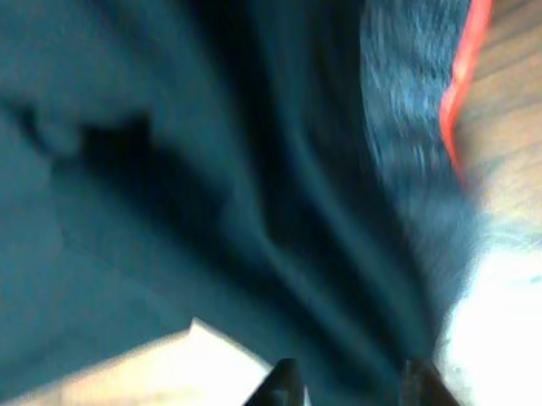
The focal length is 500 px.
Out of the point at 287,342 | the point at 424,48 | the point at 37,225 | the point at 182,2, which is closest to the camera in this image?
the point at 424,48

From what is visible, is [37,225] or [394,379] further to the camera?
[37,225]

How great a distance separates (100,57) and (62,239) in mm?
86

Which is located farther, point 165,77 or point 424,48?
point 165,77

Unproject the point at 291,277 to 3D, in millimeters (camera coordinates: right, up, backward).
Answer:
(10, -32, -215)

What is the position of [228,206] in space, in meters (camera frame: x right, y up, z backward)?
(-0.017, -0.002, -0.218)

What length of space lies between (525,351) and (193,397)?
164 mm

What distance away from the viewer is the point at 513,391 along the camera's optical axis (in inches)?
8.29

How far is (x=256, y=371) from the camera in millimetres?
244

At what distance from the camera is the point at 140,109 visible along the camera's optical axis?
21.7 centimetres

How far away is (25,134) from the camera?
9.18 inches

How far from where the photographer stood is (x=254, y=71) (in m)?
0.198

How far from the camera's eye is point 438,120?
0.598 ft

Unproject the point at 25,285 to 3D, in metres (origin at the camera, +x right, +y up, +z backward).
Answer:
(-0.116, -0.040, -0.261)

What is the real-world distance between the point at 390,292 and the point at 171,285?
97 millimetres

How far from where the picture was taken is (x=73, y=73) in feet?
0.721

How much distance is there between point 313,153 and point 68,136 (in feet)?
0.349

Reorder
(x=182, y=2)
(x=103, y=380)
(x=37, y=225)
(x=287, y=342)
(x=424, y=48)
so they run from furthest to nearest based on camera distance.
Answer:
1. (x=103, y=380)
2. (x=37, y=225)
3. (x=287, y=342)
4. (x=182, y=2)
5. (x=424, y=48)

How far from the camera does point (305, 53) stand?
0.189 meters

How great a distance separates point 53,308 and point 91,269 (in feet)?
0.110

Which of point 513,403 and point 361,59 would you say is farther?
point 513,403

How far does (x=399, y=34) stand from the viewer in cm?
17.5
